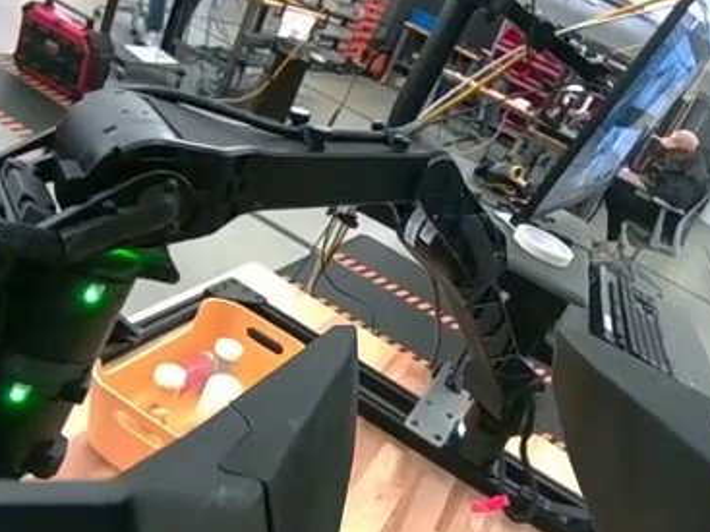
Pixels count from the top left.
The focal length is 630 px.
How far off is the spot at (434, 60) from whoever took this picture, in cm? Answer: 101 centimetres
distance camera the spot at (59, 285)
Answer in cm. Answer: 29 centimetres
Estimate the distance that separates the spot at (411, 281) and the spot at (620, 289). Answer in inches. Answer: 74 inches
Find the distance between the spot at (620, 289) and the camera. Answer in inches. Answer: 49 inches
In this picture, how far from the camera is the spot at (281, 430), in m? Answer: 0.07 metres
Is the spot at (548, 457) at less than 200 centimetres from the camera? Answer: Yes
